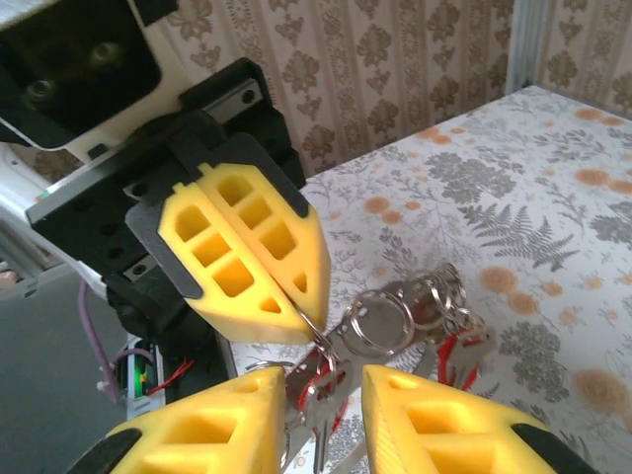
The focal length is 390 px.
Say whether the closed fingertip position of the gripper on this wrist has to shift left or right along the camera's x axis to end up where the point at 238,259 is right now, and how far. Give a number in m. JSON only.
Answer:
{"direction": "left", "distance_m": 0.027}

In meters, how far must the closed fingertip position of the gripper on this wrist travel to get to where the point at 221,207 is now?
0.065

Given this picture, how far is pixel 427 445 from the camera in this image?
0.192 ft

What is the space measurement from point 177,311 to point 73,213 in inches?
11.23

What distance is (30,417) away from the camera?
45.8 cm

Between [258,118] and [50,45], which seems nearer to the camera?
[50,45]

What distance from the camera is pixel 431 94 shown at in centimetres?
78.2

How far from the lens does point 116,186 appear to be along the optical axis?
0.444ft

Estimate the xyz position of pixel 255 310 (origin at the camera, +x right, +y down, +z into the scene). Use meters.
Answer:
(-0.019, 0.023, 0.118)

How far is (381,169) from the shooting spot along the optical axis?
671mm

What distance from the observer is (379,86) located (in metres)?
0.732

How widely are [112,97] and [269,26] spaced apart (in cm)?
56.6

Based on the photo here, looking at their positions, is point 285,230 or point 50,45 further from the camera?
point 285,230

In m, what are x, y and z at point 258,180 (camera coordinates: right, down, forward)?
(-0.020, -0.019, 0.130)

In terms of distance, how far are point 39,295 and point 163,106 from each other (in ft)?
2.083

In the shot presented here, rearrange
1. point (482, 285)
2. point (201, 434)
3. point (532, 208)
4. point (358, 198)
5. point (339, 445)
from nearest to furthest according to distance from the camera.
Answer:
1. point (201, 434)
2. point (339, 445)
3. point (482, 285)
4. point (532, 208)
5. point (358, 198)

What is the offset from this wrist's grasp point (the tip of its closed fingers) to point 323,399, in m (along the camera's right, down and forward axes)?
(0.000, 0.017, 0.030)

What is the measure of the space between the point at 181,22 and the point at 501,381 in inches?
24.23

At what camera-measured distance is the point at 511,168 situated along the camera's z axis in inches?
23.45

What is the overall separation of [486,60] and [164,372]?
81.2 centimetres

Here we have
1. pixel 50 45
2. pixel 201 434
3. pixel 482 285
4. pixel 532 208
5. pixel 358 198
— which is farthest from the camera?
pixel 358 198

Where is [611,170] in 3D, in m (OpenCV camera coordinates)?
(0.418, -0.095, 0.544)

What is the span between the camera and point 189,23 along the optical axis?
55.8 cm

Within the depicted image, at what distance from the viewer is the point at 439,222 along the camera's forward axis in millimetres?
545

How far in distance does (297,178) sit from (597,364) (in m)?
0.354

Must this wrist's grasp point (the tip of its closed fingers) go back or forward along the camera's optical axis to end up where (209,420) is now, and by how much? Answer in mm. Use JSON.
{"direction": "back", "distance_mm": 22}

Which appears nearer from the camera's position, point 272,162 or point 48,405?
point 272,162
